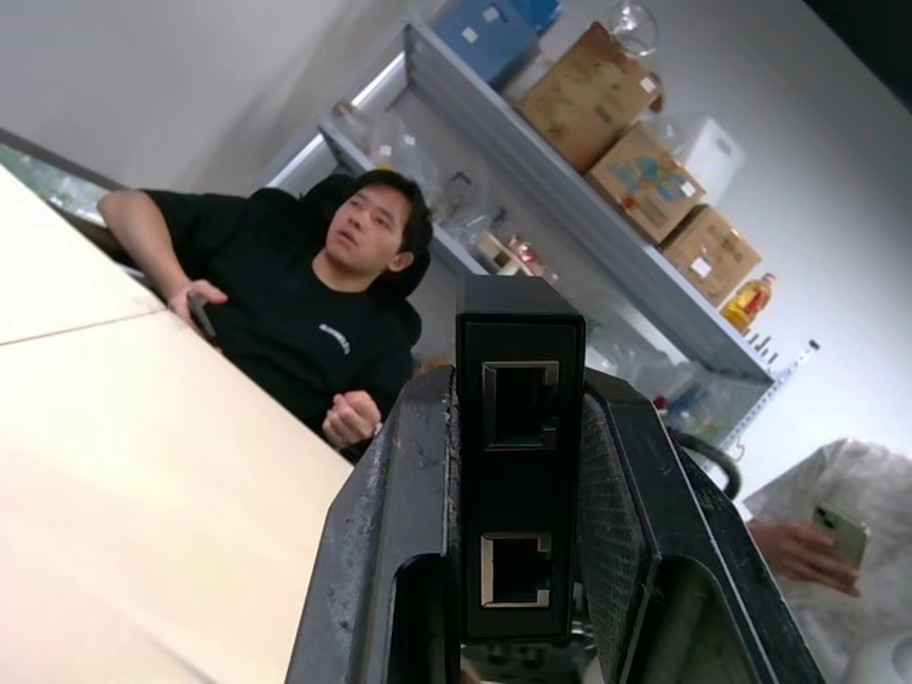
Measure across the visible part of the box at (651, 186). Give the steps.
Actual size ≈ 26.5 cm
Edge pixels: (612, 148), (683, 217)
Apparent size = √((683 - 612)² + (217 - 148)²) = 99 px
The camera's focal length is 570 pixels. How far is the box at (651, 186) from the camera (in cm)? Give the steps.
Depth = focal length · actual size / apparent size = 570 · 26.5 / 99 = 152.6 cm
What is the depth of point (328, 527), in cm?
6.4
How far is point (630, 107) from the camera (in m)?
1.449
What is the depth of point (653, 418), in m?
0.076
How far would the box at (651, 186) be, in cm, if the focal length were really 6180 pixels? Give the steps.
Depth = focal length · actual size / apparent size = 6180 · 26.5 / 99 = 1654.2 cm
